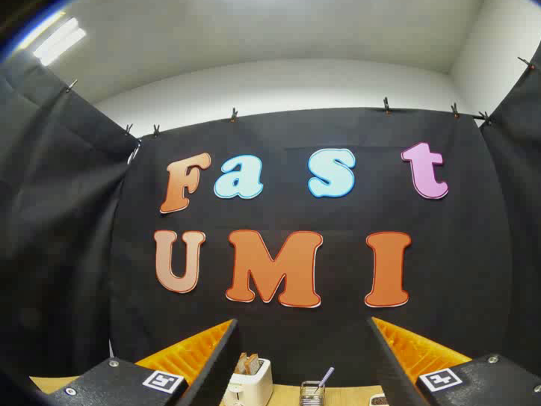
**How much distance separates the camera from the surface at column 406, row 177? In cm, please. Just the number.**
83

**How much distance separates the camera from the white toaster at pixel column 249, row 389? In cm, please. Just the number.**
45

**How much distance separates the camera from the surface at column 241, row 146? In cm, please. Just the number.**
112

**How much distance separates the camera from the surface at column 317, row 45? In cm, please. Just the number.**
189

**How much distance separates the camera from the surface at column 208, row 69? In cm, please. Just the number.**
226

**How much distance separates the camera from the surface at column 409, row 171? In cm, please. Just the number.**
84

